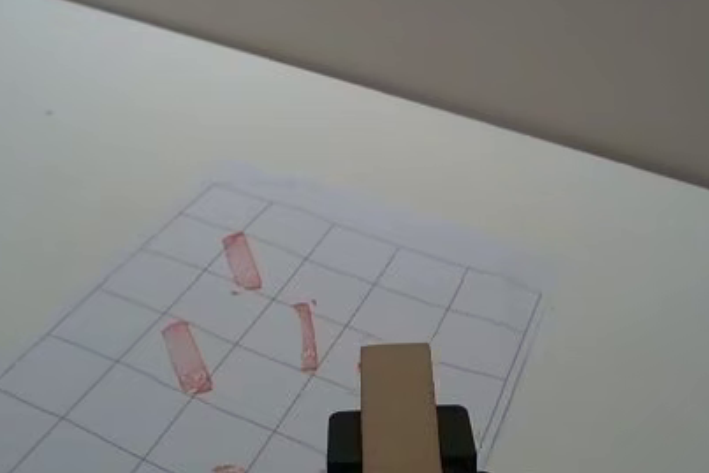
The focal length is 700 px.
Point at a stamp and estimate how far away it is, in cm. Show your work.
Location: (400, 449)
Edges: (360, 456), (443, 452)
Size in pixels = √((443 - 360)² + (456 - 452)²) = 83 px
Real size ≈ 1.8 cm
Distance = focal length × real size / size in pixels = 700 × 1.8 / 83 = 15.2 cm
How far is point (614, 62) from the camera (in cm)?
38.6
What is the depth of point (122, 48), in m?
0.479
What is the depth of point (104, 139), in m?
0.406
